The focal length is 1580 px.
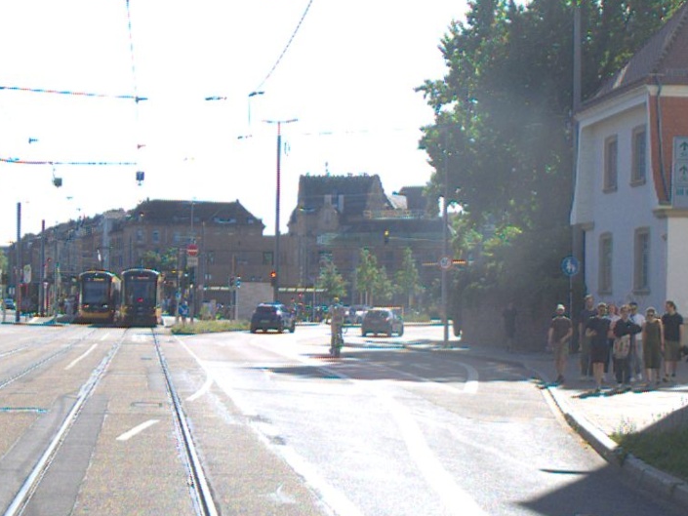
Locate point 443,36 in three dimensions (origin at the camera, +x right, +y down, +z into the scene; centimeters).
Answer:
(442, -949, 7140)

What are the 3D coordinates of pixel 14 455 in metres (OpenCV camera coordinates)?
(-3.26, 1.86, 15.40)

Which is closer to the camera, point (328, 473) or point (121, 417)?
point (328, 473)

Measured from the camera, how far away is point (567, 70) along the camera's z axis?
67201mm

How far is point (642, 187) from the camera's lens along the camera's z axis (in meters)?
49.7

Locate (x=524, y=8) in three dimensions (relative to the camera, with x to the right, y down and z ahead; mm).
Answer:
(7574, -10029, 67221)

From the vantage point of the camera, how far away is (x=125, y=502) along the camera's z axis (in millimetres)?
11961

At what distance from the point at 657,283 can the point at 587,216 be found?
7620 mm

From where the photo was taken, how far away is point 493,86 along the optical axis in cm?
6719

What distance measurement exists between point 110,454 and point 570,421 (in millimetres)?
10939

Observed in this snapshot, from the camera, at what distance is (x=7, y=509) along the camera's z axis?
11456 mm

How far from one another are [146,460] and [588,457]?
567 cm

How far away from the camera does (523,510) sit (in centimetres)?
1242

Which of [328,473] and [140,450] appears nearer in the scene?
[328,473]

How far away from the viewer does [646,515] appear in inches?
503

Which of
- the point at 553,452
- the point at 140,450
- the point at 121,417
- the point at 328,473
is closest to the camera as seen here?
the point at 328,473

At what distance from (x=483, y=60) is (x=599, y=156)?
44.0ft

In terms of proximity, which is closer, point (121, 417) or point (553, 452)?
point (553, 452)

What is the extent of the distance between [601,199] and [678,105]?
6985 mm

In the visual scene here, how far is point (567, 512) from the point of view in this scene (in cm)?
1256

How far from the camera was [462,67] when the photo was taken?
71.0m

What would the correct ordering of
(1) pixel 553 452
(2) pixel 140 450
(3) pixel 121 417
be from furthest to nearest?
(3) pixel 121 417 > (1) pixel 553 452 > (2) pixel 140 450

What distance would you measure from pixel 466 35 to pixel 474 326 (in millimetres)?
12297
